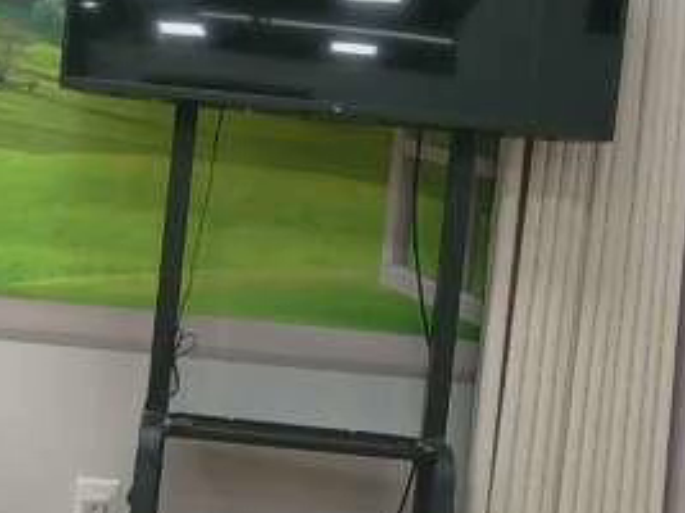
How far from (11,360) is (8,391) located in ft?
0.20

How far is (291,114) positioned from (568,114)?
18.99 inches

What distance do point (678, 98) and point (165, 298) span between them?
103.0cm

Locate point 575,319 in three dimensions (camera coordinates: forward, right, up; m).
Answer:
(1.947, 0.432, -0.123)

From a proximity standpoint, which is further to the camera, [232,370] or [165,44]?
[232,370]

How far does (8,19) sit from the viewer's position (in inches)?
76.85

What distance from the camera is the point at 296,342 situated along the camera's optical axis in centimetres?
201.0

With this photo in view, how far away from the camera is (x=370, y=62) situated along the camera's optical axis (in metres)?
1.80

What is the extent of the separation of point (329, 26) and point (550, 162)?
1.616ft

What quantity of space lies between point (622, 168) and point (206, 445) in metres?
0.95

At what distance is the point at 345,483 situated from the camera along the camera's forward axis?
6.600ft

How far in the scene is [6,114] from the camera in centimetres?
194.1

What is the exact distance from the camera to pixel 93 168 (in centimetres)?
196.2

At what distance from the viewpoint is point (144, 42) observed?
1.75 meters

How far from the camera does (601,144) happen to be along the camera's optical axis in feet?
6.04

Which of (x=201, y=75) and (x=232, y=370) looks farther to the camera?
(x=232, y=370)

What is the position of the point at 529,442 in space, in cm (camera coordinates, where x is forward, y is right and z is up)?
(191.7, 34.8, -35.3)

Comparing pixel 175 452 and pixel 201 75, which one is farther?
pixel 175 452

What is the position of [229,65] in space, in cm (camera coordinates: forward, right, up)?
(176.7, -19.9, 32.8)

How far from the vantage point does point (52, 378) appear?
1.93 metres

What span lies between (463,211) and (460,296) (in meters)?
0.16
